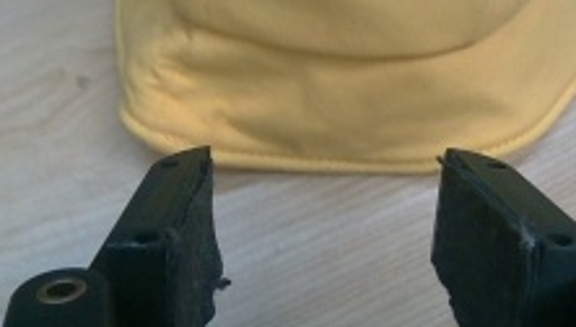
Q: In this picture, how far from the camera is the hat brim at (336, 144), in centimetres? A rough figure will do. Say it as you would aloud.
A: Seventeen centimetres
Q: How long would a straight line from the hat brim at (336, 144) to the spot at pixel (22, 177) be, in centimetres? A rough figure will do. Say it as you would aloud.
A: Ten centimetres
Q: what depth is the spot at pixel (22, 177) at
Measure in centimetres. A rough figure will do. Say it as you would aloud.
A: Eighteen centimetres
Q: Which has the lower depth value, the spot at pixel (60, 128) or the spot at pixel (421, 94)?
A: The spot at pixel (421, 94)
